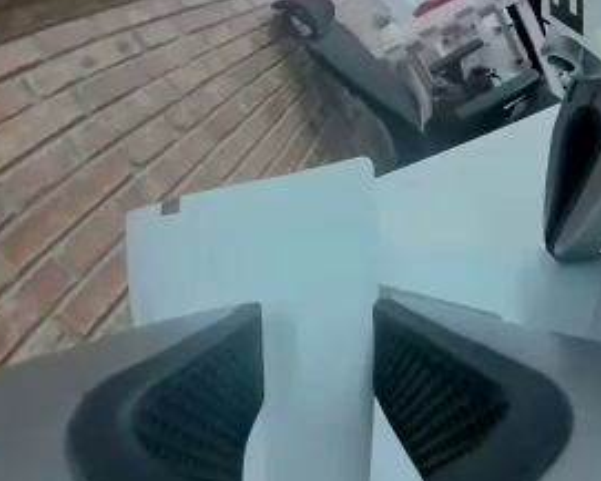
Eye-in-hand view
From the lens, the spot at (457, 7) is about 111.9 centimeters away.
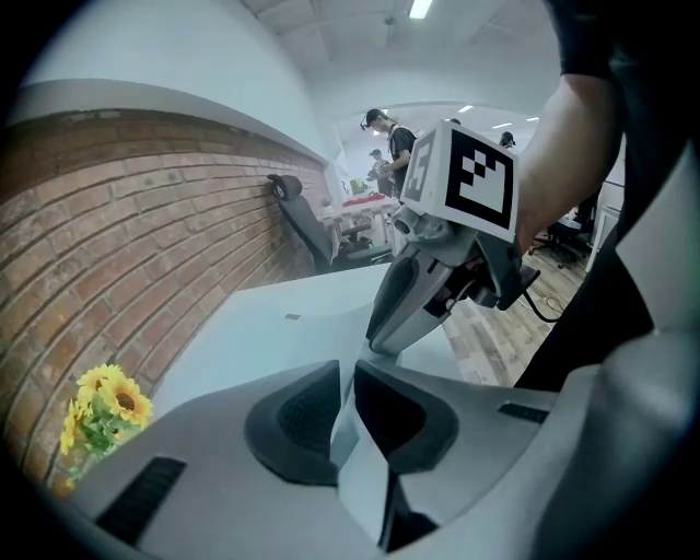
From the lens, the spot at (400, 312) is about 13.1 centimeters away.
